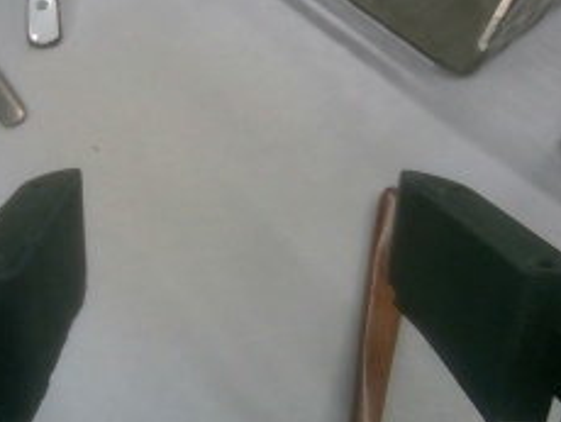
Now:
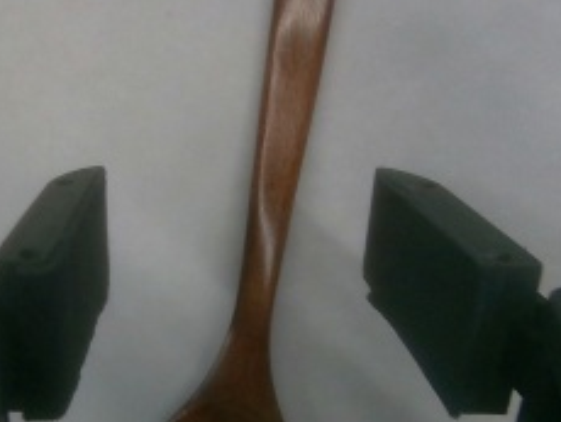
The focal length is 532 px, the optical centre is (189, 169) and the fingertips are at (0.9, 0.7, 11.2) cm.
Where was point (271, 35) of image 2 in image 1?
[373, 248]
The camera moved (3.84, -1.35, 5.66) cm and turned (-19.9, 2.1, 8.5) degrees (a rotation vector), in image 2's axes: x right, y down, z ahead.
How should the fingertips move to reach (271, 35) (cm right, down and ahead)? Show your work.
Match in image 1: (373, 248)
Lens distortion: small
Without the rotation = (373, 248) rotated by (19.9, -2.1, -8.5) degrees = (350, 35)
Disparity in x = 350 - 271 = 79 px
Pixels from centre = 350 - 189 = 161 px
Depth = (focal length × move right - pixels from centre × move ahead) / disparity = (532 × 3.84 - 161 × 5.66) / 79 = (2042.88 - 911.26) / 79 = 1131.62 / 79 = 14.3 cm
Right of the camera = (x - centre x) × depth / focal length = (271 - 189) × 14.3 / 532 = 2.2 cm
Down from the camera = (y - centre y) × depth / focal length = (35 - 169) × 14.3 / 532 = -3.6 cm
From the fingertips = (right, down, depth) - fingertips = (2.2, -3.6, 14.3) - (0.9, 0.7, 11.2) = (1.3, -4.3, 3.1) cm
Between the fingers? no
